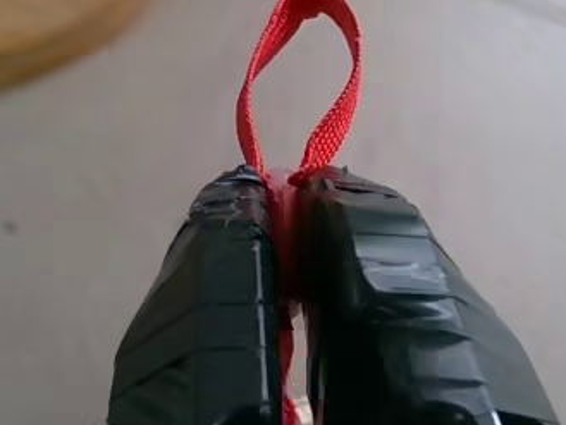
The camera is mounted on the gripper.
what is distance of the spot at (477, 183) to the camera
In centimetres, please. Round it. Roughly 17 cm.
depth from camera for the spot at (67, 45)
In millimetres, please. Roughly 185 mm.
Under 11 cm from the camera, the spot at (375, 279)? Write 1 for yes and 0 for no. 1
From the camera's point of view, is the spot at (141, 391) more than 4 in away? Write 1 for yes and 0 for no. 0
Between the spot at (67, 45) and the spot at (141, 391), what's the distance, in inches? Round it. Roughly 6 in.
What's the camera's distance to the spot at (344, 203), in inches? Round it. Roughly 3 in.
